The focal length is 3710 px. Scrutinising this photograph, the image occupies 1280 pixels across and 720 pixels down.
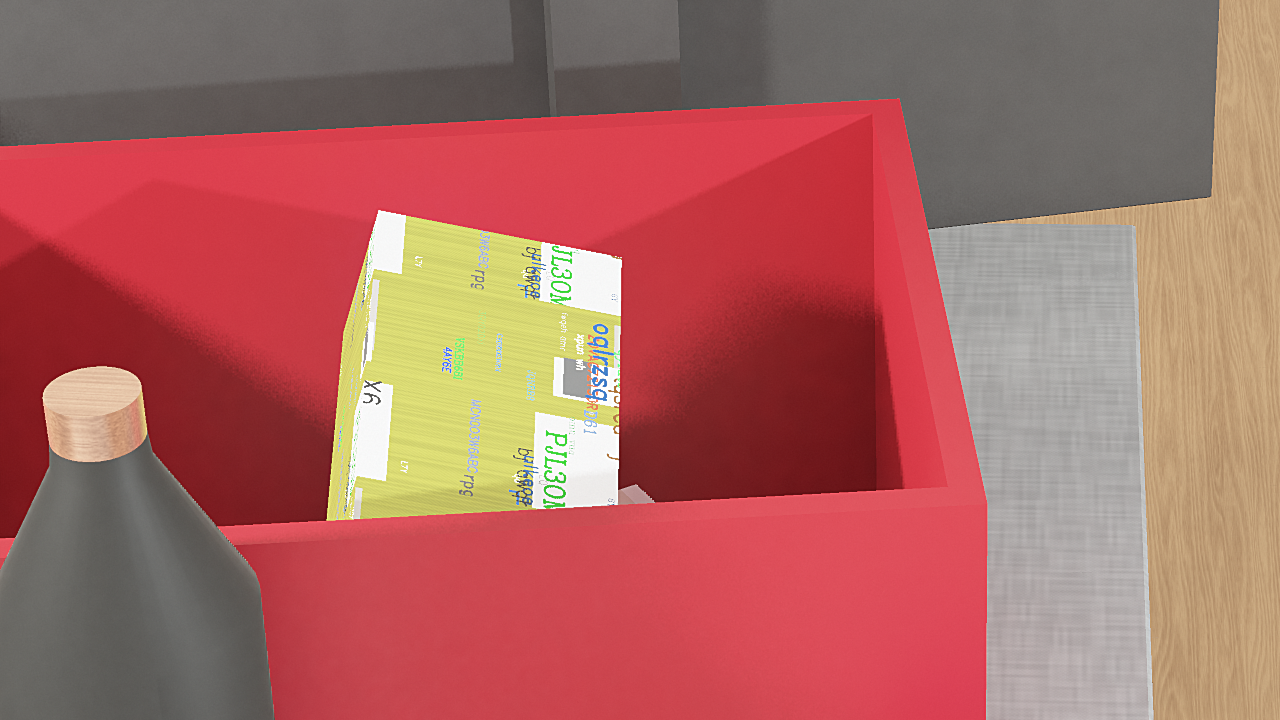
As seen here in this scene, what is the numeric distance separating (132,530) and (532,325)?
0.262m

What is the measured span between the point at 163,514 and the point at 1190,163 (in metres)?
0.704

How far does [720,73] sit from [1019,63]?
136 mm

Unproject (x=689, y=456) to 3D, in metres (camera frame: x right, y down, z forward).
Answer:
(0.021, 0.040, 1.550)

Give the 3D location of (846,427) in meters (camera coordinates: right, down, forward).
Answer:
(0.086, 0.028, 1.545)

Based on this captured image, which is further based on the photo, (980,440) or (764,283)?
(980,440)

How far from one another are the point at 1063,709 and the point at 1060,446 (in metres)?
0.200

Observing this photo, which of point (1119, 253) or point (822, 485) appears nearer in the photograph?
point (822, 485)

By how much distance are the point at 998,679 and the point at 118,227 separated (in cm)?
40.0

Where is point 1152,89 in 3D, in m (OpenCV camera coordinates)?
(0.232, -0.122, 1.680)

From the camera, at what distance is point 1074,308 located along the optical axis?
1772 millimetres

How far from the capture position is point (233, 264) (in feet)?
4.906

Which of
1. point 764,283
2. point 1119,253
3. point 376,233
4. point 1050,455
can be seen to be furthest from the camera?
point 1119,253

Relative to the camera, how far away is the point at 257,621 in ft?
3.825

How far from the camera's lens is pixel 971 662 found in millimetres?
1255

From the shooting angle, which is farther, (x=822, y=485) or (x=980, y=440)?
(x=980, y=440)

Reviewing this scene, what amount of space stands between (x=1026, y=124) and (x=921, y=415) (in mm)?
387

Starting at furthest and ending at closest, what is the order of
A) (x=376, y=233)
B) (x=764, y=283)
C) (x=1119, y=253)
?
(x=1119, y=253), (x=764, y=283), (x=376, y=233)

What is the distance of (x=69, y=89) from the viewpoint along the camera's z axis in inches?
62.82

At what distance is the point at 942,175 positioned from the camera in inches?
66.35

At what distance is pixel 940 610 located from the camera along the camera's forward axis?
1.244 meters

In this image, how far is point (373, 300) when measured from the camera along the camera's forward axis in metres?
1.346

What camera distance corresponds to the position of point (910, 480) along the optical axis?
1.384m
